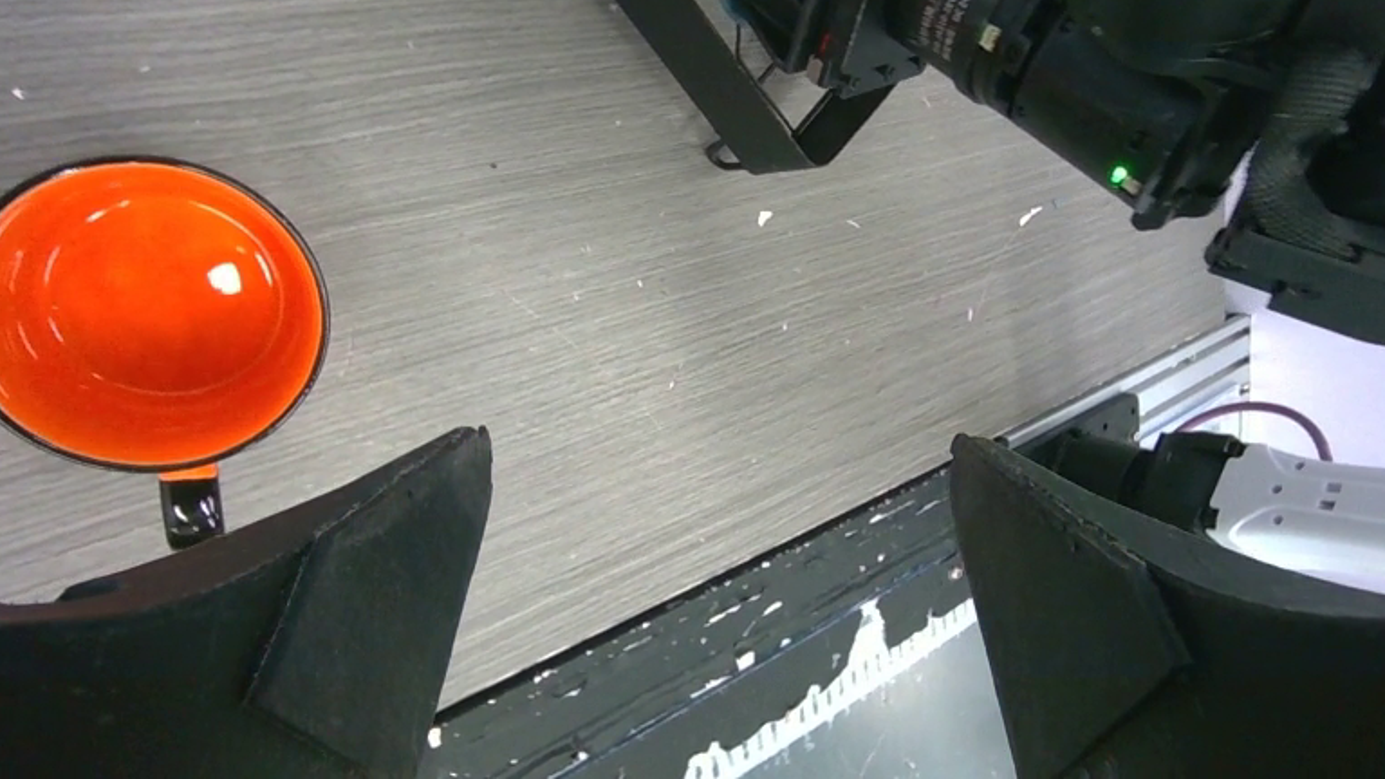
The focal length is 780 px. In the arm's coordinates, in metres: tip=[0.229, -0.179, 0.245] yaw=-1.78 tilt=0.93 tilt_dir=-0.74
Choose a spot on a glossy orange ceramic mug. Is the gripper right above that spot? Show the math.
Glossy orange ceramic mug: at (143, 277)
Where the gripper would land: (424, 344)
Offset right in the image: about -0.097 m
Offset up in the image: about 0.030 m
Image right, in the arm's axes = (cos(yaw), sin(yaw)) = (cos(-1.78), sin(-1.78)) = (-0.208, -0.978)
Image up, in the arm's axes = (-sin(yaw), cos(yaw)) = (0.978, -0.208)
Move = offset right * image right + offset up * image up = -0.097 * (-0.208, -0.978) + 0.030 * (0.978, -0.208) = (0.050, 0.089) m
Goal = tip + move = (0.229, -0.179) + (0.050, 0.089) = (0.279, -0.090) m
Distance to move = sqrt(0.050^2 + 0.089^2) = 0.102 m
Lined up (within 0.02 m)? 0.102 >= 0.02, so no
